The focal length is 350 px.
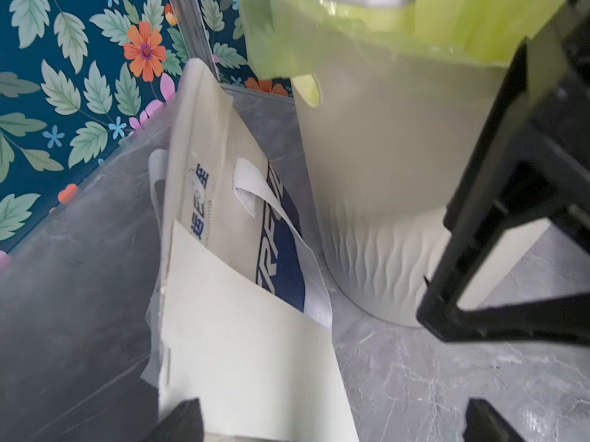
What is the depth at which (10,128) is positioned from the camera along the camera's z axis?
48.9cm

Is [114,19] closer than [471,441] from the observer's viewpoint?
No

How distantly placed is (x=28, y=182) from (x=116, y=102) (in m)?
0.168

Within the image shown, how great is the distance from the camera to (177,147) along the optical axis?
18.4 centimetres

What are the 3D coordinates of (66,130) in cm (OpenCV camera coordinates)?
(-32.0, -12.1, 54.9)

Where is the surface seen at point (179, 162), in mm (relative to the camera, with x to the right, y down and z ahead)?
(-54, -27, 180)

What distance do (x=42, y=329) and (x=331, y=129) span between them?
42.5cm

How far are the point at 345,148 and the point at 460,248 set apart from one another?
4.86 inches

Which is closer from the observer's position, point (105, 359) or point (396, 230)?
point (396, 230)

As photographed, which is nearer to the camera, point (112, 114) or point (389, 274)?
point (389, 274)

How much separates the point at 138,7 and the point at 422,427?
0.675m

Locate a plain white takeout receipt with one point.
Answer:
(244, 338)

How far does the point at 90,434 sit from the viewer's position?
37.1 centimetres

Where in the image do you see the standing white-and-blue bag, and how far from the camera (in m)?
(282, 239), 0.268 m

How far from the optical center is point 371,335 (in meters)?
0.386

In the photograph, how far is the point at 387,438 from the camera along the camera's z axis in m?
0.327

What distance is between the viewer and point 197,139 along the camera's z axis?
0.629ft

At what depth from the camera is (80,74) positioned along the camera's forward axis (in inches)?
21.44

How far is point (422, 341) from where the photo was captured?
14.71 inches
